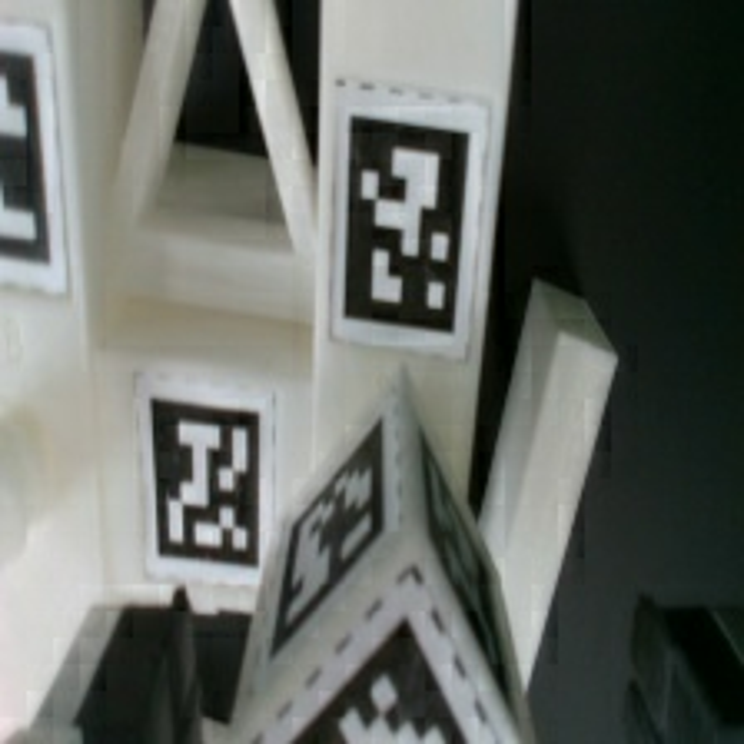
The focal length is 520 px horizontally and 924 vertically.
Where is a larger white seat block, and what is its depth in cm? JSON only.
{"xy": [562, 367], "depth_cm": 17.0}
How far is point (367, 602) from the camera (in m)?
0.07
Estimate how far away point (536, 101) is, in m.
0.18
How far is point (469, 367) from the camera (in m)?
0.10
